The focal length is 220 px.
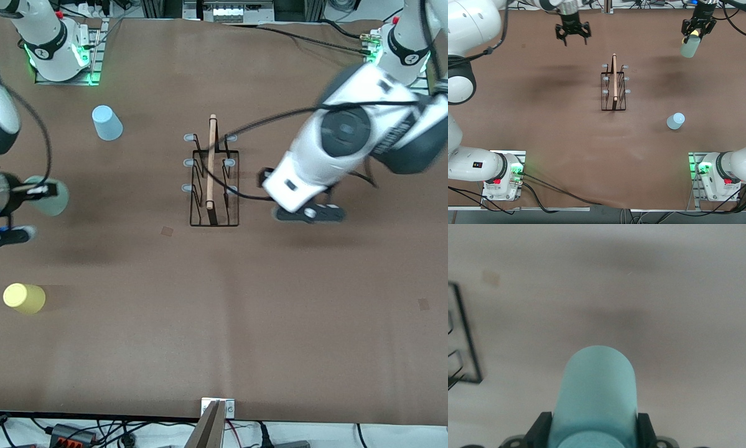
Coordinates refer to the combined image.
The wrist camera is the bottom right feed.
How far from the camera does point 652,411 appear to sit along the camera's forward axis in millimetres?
485

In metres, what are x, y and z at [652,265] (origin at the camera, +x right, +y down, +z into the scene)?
(0.087, -0.109, 0.338)

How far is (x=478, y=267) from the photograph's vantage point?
1.245 feet

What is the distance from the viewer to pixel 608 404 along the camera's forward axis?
13.0 cm

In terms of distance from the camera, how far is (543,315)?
0.406m

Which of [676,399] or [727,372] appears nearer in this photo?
[727,372]

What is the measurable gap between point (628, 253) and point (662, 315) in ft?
0.390

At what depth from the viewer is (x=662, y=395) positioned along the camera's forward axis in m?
0.458

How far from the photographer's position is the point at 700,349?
0.395m

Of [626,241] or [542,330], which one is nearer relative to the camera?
[626,241]

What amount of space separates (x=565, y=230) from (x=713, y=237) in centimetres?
21.6

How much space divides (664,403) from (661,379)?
0.227 feet

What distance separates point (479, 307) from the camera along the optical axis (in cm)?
41.5

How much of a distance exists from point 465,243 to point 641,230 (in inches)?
10.84

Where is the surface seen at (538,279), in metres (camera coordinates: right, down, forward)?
(-0.097, -0.095, 0.374)

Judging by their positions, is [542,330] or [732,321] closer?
[732,321]

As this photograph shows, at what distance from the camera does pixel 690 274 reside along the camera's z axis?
33.6 centimetres
